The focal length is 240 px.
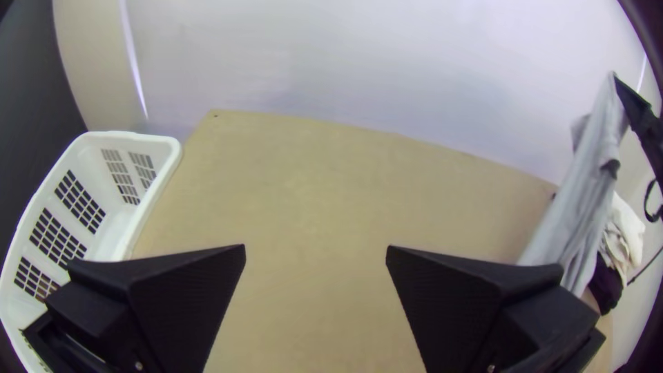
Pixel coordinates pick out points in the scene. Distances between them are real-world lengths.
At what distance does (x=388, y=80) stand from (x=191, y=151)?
453 mm

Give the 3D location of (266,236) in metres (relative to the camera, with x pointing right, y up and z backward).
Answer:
(-0.062, -0.059, -0.300)

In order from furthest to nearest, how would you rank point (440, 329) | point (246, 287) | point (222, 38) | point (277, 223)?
point (222, 38) → point (277, 223) → point (246, 287) → point (440, 329)

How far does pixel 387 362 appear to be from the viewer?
206 mm

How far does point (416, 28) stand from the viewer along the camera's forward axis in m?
0.391

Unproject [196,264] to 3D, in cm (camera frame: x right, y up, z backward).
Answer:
(-3.8, -2.3, -6.7)

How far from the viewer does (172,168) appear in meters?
0.349

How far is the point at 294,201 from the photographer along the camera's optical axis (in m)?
0.341

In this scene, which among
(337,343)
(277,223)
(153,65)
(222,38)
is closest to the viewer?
(337,343)

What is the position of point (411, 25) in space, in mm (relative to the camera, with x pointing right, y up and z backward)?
(208, 356, -389)

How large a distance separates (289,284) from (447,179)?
34.5 cm

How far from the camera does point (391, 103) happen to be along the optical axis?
541mm

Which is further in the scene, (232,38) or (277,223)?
(232,38)

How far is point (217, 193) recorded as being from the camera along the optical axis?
0.337 meters

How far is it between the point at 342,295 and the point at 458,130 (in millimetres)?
550

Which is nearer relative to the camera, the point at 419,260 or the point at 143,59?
the point at 419,260

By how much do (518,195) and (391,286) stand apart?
0.420 meters

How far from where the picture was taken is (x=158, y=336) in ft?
0.145

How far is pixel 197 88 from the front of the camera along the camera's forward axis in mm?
574

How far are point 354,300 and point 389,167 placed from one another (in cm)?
24.5

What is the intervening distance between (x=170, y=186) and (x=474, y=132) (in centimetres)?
72.9

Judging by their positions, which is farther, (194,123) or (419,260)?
(194,123)

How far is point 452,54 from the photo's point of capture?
41.4cm
